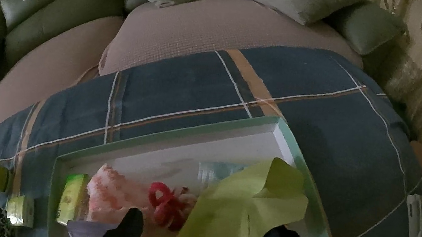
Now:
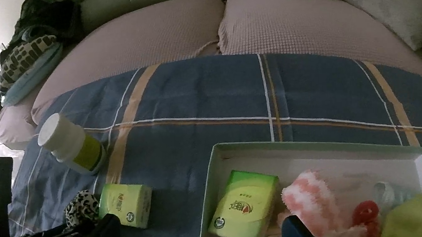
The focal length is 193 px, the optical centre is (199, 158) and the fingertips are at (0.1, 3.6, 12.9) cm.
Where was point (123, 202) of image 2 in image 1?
[16, 210]
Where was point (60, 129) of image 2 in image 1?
out of view
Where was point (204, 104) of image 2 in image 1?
[64, 128]
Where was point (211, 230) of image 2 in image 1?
[55, 220]
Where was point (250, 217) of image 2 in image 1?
[70, 206]
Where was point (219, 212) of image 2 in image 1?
[59, 206]
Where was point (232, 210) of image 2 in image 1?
[63, 203]
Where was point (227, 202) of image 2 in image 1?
[62, 198]
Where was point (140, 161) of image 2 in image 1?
[28, 179]
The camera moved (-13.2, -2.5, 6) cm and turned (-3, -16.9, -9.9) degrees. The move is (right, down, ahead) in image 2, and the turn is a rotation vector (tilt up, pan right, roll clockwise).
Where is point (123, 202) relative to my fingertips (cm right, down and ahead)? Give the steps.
In image 1: (16, 210)
Lens distortion: too large to triangulate
Depth ≈ 19.5 cm
Right of the camera ≈ -8.3 cm
Down from the camera ≈ 4.8 cm
From the fingertips = (right, down, depth) − fingertips = (-8.3, 4.8, 19.5) − (0.1, 3.6, 12.9) = (-8.4, 1.2, 6.6) cm
Between the fingers? no
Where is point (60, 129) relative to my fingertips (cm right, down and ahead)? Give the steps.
In image 1: out of view, so can't triangulate
Depth ≈ 18.6 cm
Right of the camera ≈ -16.6 cm
Down from the camera ≈ -3.5 cm
From the fingertips = (right, down, depth) − fingertips = (-16.6, -3.5, 18.6) − (0.1, 3.6, 12.9) = (-16.7, -7.1, 5.7) cm
Between the fingers? no
